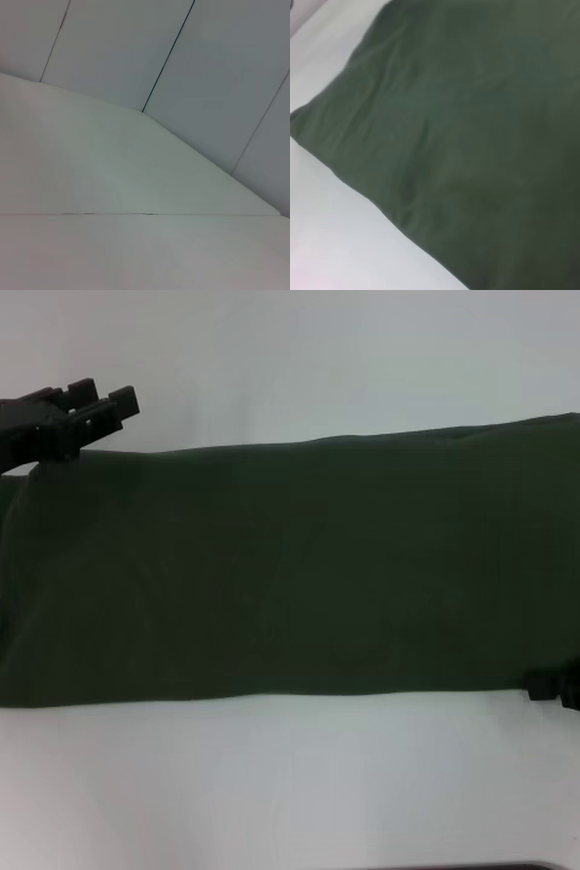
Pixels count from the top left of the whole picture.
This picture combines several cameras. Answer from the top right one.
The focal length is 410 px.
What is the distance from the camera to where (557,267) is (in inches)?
7.82

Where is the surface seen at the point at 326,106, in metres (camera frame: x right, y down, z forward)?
(-0.121, -0.043, 0.468)

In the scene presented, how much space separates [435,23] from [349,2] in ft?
1.25

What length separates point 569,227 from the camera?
8.08 inches

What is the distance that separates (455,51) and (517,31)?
2.42 inches

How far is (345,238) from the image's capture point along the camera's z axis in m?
0.34

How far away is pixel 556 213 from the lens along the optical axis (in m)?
0.21

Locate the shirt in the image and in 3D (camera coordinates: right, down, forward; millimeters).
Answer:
(508,132), at (48, -8, 269)

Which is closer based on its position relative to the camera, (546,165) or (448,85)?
(546,165)

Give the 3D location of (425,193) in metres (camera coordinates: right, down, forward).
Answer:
(-0.007, 0.033, 0.285)

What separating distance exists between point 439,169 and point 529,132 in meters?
0.07

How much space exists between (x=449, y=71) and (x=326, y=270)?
192mm

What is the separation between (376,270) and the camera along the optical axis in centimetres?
29.7

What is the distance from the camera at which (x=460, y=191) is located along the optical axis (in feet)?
0.87

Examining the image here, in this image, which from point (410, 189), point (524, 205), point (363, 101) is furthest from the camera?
point (363, 101)

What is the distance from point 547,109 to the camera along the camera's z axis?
26.2 cm

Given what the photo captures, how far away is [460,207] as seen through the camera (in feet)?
0.84

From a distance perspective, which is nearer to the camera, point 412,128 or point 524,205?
point 524,205
